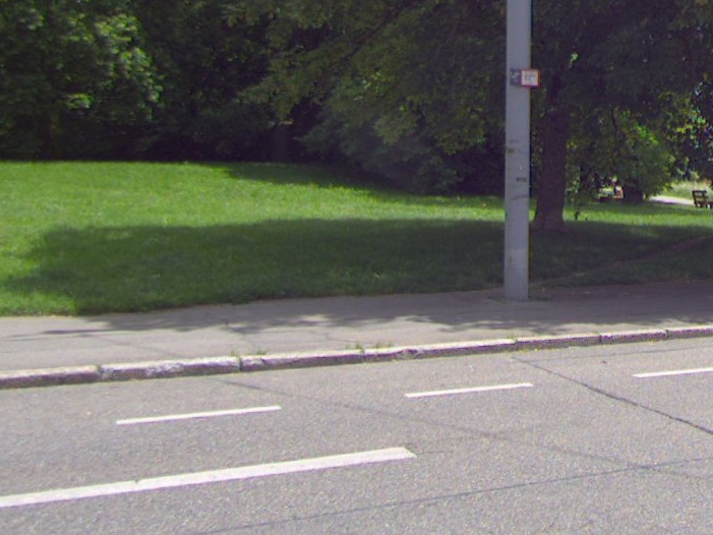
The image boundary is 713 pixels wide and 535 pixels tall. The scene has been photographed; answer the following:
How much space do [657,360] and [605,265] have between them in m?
5.47

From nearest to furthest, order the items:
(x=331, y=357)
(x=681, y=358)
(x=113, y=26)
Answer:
(x=681, y=358) → (x=331, y=357) → (x=113, y=26)

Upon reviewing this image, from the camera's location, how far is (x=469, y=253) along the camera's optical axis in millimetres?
15350

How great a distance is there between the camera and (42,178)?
29093 millimetres

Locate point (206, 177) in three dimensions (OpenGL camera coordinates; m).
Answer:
(-4.33, 2.65, -31.99)

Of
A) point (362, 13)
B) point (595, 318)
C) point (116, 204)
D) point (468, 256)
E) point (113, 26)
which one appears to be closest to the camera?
point (595, 318)

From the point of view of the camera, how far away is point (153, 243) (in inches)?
629

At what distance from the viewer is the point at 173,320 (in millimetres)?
10400

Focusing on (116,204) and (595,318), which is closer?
(595,318)

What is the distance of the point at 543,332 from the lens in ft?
31.8

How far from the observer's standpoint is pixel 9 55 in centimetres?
4287

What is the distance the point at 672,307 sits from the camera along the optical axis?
35.6 feet

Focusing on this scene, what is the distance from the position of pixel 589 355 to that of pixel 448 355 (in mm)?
1261

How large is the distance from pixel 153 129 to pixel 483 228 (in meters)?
31.8

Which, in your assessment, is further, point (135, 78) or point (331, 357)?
point (135, 78)

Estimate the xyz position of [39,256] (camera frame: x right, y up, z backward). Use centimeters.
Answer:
(-406, 18, -1461)

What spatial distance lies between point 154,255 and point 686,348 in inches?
324

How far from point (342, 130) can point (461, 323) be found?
29.1 metres

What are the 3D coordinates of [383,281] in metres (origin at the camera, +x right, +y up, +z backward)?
(0.37, -0.17, -12.90)

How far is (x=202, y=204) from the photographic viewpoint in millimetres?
23846

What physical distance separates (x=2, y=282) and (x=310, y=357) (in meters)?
4.88

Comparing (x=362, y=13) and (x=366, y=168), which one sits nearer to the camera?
(x=362, y=13)

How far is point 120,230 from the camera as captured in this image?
17.4 m
